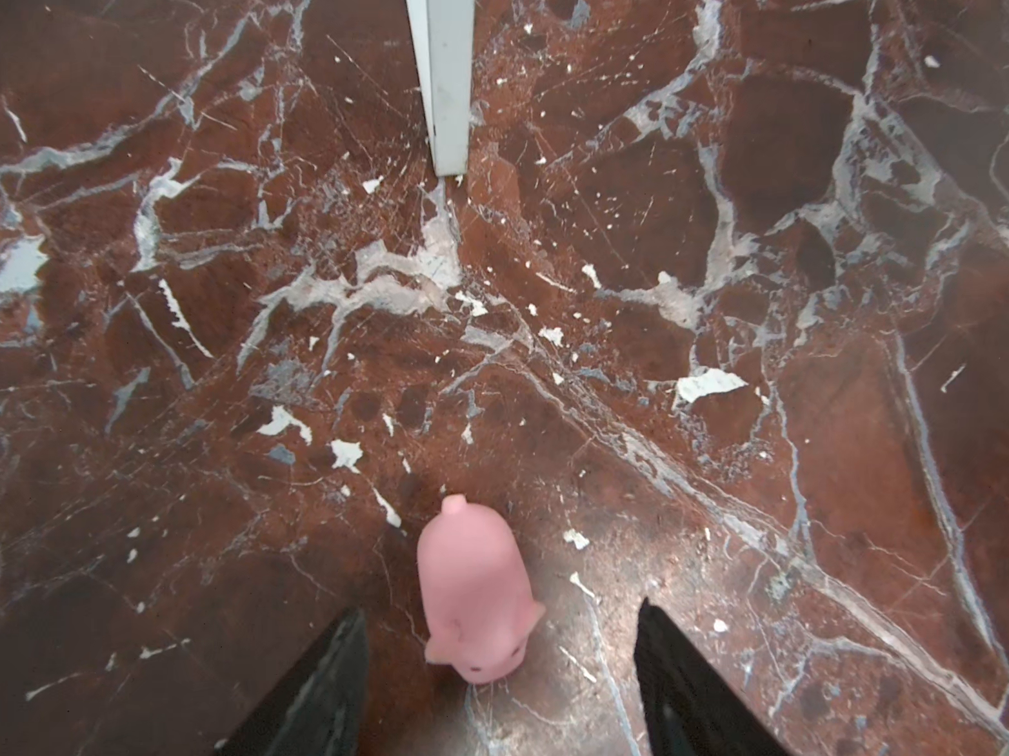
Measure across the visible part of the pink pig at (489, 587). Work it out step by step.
Physical size ≈ 3.1 cm
Edge pixels: (421, 593), (530, 584)
Size in pixels = √((530 - 421)² + (593 - 584)²) = 109 px
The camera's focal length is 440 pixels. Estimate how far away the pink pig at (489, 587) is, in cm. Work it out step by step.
Depth = focal length × physical size / size in pixels = 440 × 3.1 / 109 = 12.5 cm
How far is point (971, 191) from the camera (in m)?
0.198
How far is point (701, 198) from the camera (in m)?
0.181
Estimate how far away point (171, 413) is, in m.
0.142
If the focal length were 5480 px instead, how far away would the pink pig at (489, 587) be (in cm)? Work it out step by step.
Depth = focal length × physical size / size in pixels = 5480 × 3.1 / 109 = 155.9 cm
